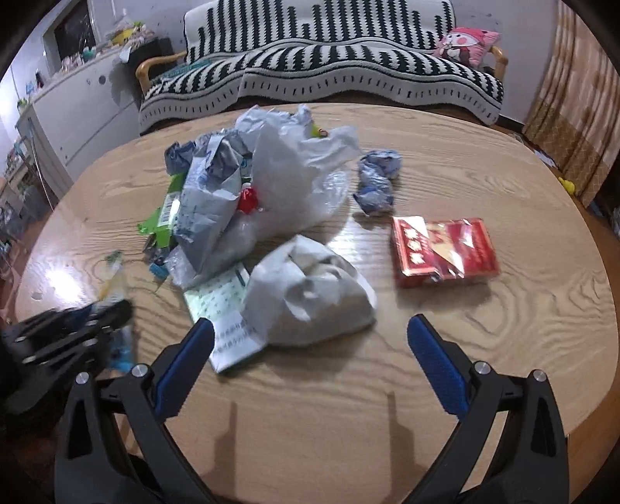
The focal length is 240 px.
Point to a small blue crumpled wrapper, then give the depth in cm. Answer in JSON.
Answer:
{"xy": [376, 182], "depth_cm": 20.6}

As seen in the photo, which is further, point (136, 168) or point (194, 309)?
point (136, 168)

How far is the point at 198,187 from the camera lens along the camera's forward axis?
15.2 centimetres

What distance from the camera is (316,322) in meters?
0.131

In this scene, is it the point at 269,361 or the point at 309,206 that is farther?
the point at 309,206

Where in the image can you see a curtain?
(574,116)

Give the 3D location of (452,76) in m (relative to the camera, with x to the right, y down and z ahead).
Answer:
(0.530, -0.663, 0.582)

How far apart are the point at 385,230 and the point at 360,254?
0.036 m

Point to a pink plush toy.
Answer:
(469, 47)

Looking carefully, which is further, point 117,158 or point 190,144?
point 117,158

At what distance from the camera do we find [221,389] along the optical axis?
0.141 m

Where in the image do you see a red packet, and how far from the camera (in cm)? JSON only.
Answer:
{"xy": [442, 252], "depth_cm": 16.2}

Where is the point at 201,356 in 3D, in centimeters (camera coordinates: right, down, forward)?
(-5.0, 4.6, 9.3)

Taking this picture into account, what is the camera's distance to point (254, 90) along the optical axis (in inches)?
28.21

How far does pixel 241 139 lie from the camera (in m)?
0.208

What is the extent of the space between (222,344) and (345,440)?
10.6 centimetres

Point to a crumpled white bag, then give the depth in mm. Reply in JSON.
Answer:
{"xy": [310, 295], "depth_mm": 121}

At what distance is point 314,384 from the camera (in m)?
0.141

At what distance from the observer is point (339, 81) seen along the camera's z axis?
0.683 meters

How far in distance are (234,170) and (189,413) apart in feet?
0.604

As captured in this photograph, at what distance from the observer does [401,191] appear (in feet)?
0.765

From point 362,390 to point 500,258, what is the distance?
0.586 ft
